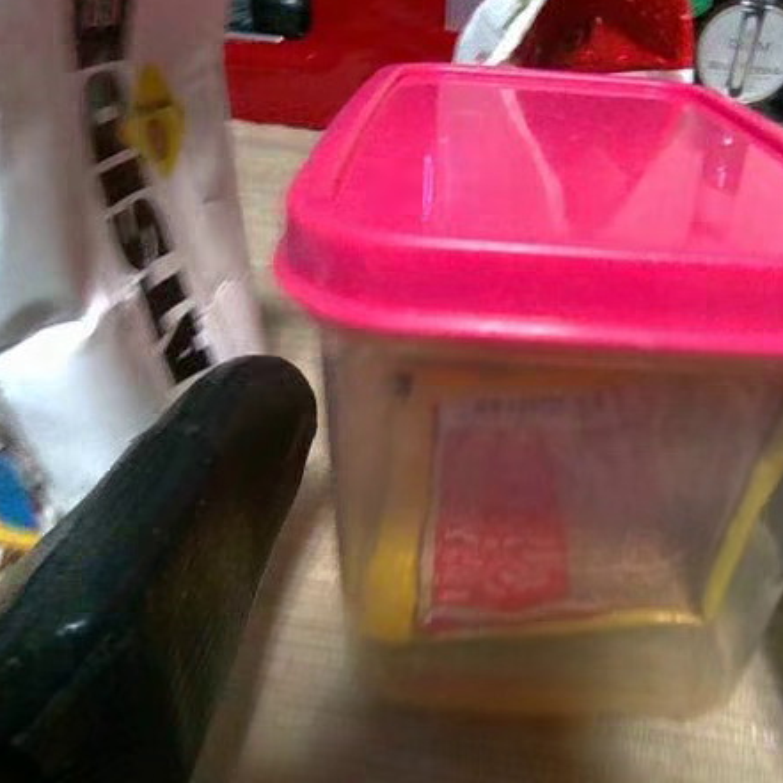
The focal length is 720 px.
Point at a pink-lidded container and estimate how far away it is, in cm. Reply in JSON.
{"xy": [613, 377], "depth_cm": 6.4}
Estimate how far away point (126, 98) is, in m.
0.090
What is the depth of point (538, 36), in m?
0.151
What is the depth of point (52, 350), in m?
0.078
